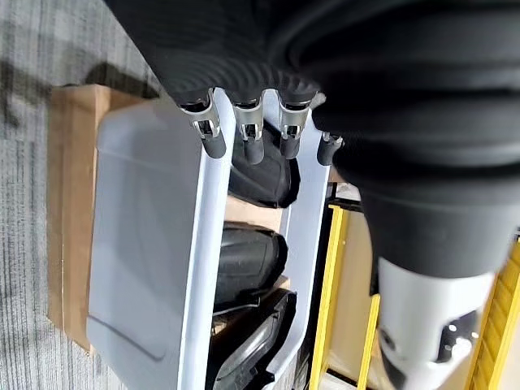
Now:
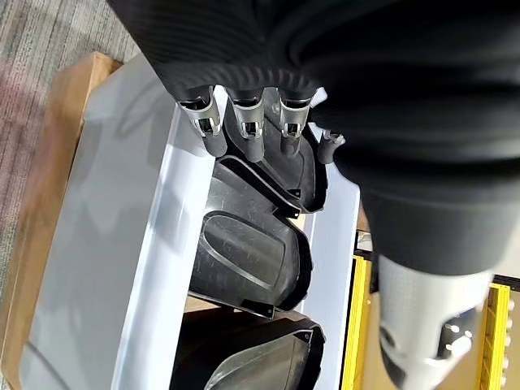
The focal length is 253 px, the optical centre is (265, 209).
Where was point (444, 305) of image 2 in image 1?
on the gripper
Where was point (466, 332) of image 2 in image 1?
on the gripper
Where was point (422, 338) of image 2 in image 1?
on the gripper
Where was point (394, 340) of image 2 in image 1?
on the gripper
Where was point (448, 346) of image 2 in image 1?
on the gripper
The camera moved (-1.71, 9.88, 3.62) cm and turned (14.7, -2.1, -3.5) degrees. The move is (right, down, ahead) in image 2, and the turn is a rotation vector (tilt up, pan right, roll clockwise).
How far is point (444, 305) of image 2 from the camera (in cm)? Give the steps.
In image 1: it moves with the camera, so can't triangulate
Estimated depth ~ 6.3 cm
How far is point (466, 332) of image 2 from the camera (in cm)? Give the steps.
In image 1: it moves with the camera, so can't triangulate
Estimated depth ~ 6.5 cm
